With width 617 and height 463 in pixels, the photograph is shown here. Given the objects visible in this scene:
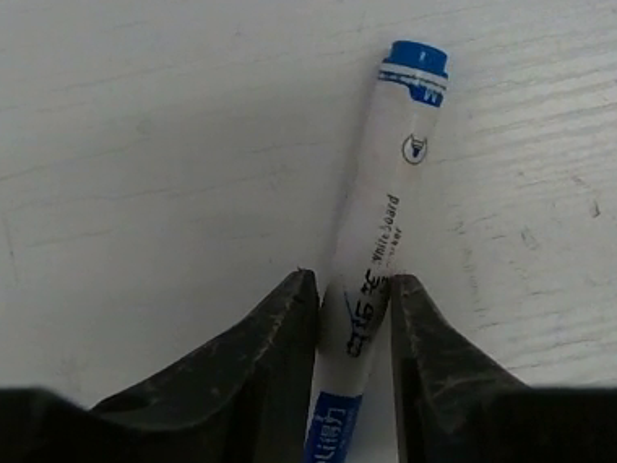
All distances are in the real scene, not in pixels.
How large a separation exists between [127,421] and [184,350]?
0.098m

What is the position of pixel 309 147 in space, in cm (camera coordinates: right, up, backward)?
(0.0, 2.0, -15.2)

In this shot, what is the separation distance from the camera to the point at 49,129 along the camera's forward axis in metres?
0.163

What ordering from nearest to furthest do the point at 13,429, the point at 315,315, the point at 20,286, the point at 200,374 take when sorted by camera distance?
the point at 13,429 < the point at 200,374 < the point at 315,315 < the point at 20,286

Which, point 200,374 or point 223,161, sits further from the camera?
point 223,161

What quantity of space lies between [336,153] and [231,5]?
4.3 centimetres

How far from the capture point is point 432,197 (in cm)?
15.0

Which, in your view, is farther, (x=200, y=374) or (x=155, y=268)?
(x=155, y=268)

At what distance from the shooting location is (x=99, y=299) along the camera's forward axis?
6.57 inches

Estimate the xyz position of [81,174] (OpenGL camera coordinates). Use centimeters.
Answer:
(-5.5, 1.4, -16.3)

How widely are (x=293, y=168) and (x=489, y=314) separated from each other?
59 millimetres

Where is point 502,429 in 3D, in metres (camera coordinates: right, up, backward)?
(0.011, -0.011, -0.036)

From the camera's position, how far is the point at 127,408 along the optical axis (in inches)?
2.94

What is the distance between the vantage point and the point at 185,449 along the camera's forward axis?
6.0 centimetres

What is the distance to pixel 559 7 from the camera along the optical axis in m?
0.139

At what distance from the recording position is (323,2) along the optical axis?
0.485 ft

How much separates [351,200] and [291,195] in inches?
0.66

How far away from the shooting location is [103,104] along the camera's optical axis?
160 millimetres

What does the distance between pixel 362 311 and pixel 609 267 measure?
0.196ft

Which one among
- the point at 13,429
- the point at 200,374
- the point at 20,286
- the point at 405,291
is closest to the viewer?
the point at 13,429

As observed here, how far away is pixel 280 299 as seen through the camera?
127mm

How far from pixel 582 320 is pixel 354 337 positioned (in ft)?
0.180

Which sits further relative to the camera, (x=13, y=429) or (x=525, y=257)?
(x=525, y=257)
